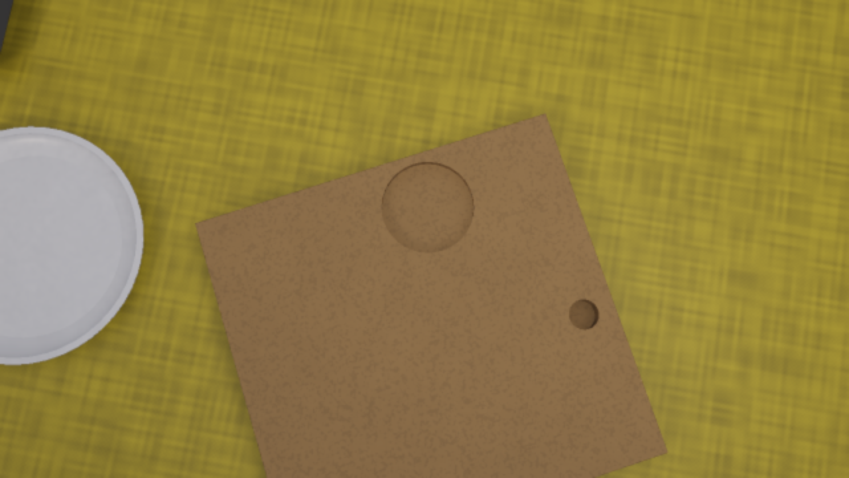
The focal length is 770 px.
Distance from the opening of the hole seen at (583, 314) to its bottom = 1.0 cm
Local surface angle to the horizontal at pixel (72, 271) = 0°
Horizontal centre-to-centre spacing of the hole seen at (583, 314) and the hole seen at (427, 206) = 10.9 cm
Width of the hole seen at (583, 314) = 1.7 cm
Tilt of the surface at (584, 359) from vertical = 90°
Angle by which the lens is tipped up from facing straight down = 9°
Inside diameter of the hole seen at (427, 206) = 5.4 cm
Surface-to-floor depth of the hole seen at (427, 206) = 0.5 cm
